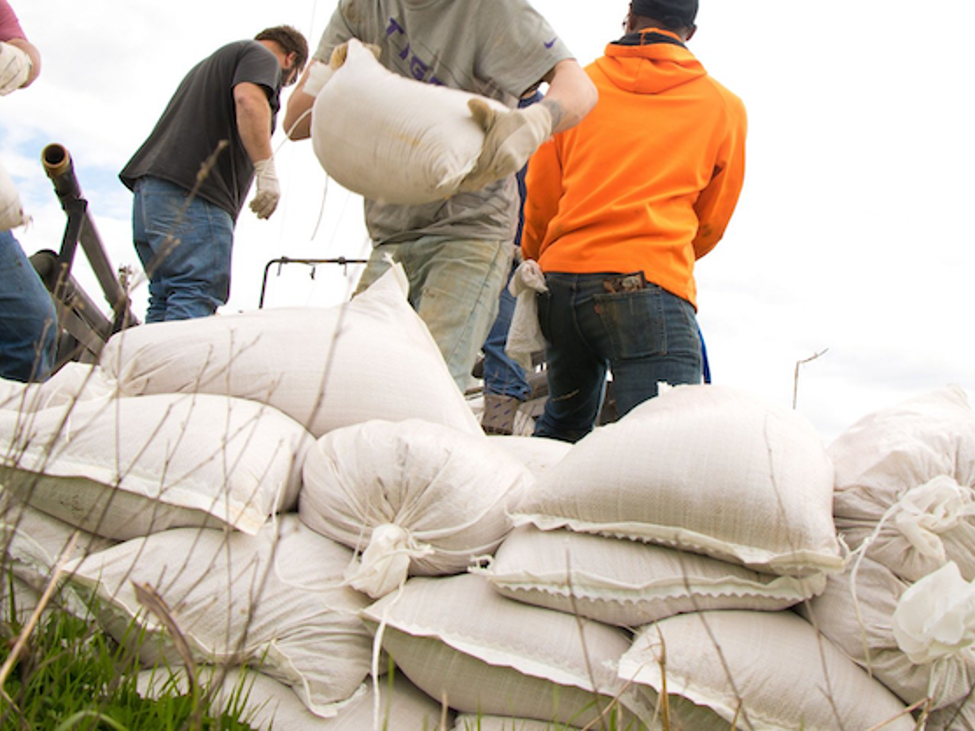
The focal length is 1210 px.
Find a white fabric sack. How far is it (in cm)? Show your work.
Location: (303, 359)
Edges: (104, 352), (447, 366)
Size in pixels = √((447 − 104)² + (366 − 352)²) = 343 px
True size ≈ 61.2 cm
Depth = focal length × true size / size in pixels = 1210 × 61.2 / 343 = 215.9 cm
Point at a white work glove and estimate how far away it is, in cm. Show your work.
Location: (526, 317)
Edges: (526, 375), (527, 261)
Size in pixels = √((527 − 526)² + (375 − 261)²) = 114 px
True size ≈ 25.4 cm
Depth = focal length × true size / size in pixels = 1210 × 25.4 / 114 = 269.6 cm
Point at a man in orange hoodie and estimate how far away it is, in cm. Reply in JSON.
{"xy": [632, 214], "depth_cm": 251.2}
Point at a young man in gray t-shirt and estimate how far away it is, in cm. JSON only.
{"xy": [468, 58], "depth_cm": 249.2}
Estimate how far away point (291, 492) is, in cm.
195.3
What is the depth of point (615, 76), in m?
2.697
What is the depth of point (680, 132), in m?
2.590
